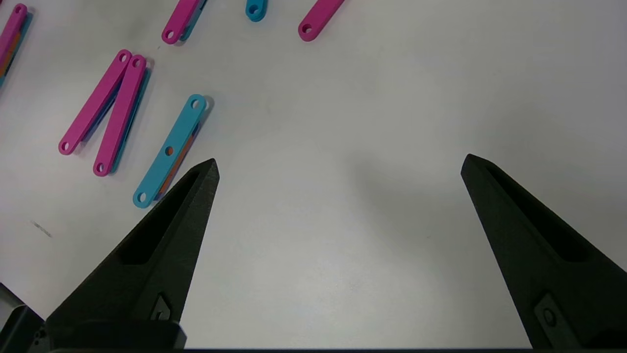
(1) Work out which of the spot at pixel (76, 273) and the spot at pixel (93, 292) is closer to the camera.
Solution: The spot at pixel (93, 292)
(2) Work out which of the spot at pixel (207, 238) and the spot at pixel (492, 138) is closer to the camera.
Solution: The spot at pixel (492, 138)
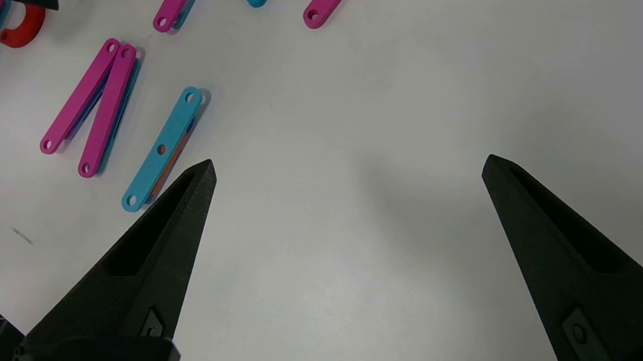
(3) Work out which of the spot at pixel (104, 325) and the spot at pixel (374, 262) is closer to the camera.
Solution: The spot at pixel (104, 325)
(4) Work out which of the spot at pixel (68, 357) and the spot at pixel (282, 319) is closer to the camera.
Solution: The spot at pixel (68, 357)
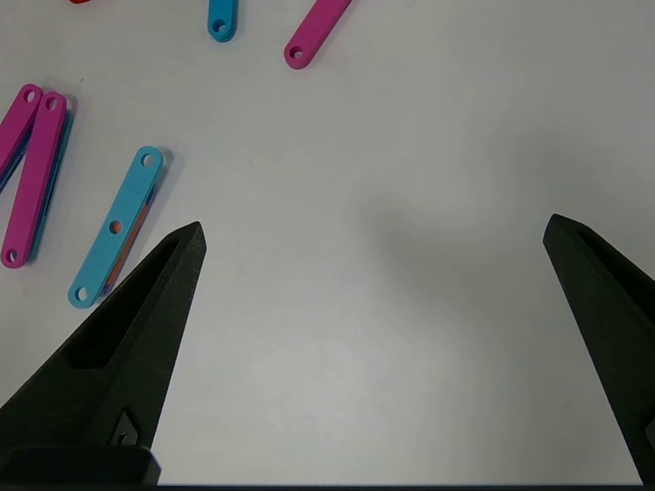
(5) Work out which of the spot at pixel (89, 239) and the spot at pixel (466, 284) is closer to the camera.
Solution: The spot at pixel (466, 284)
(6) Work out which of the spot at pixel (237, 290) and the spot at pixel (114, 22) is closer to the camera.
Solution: The spot at pixel (237, 290)
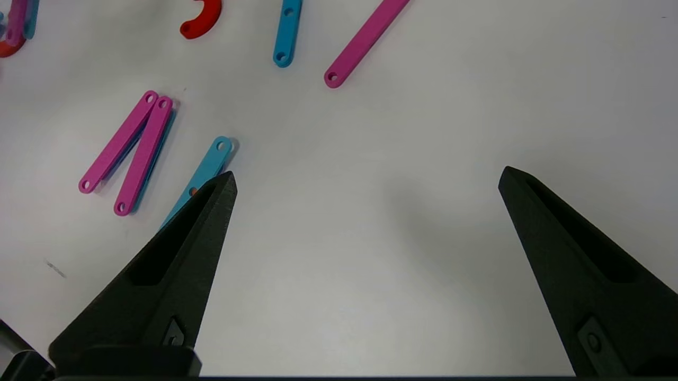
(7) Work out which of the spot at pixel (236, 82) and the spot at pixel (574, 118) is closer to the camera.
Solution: The spot at pixel (574, 118)
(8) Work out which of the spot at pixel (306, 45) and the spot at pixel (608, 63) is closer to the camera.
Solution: The spot at pixel (608, 63)
